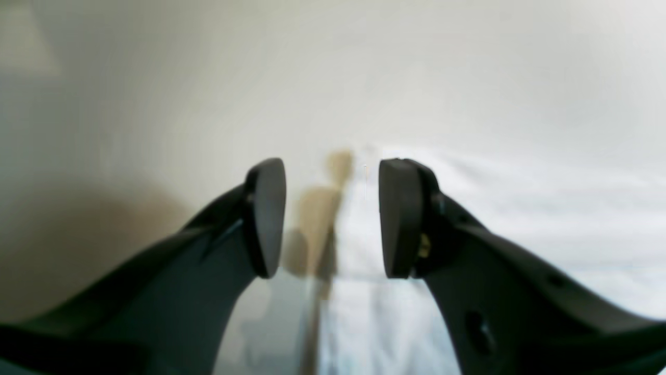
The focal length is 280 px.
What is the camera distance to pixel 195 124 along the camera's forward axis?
21.8 centimetres

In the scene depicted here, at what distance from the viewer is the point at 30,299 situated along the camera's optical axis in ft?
0.66

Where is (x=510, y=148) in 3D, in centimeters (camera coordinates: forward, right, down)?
(22.0, 13.4, -3.3)

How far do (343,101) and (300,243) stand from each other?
0.11m

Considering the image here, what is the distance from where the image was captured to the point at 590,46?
9.21 inches

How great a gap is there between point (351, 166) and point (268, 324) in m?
0.13

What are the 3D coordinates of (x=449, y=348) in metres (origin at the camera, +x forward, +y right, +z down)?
(0.201, 0.079, 0.112)

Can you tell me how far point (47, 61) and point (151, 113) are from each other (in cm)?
9.4

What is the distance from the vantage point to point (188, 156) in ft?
0.71

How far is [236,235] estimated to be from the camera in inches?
3.30

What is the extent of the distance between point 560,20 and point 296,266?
29.8 cm

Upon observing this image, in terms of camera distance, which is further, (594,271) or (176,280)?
(594,271)

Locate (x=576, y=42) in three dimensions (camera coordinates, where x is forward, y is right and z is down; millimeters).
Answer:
(234, 200, -124)

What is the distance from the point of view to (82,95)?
216 millimetres

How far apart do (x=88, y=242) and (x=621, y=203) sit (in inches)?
15.94

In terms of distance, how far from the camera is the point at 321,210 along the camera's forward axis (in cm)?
21.1

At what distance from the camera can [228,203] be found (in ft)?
0.29

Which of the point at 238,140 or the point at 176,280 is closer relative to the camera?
the point at 176,280

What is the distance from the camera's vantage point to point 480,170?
0.711 ft

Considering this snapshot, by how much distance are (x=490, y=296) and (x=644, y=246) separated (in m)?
0.25
